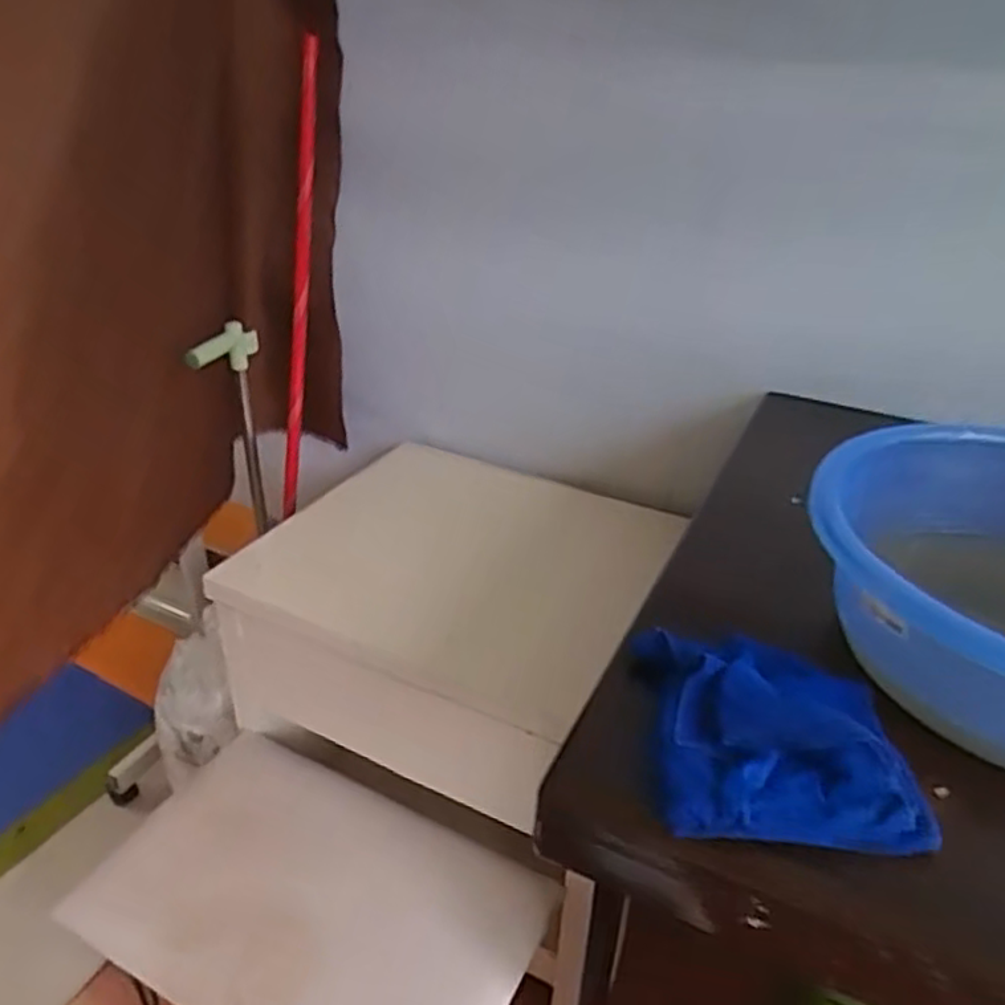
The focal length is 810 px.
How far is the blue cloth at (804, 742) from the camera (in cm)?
49.6
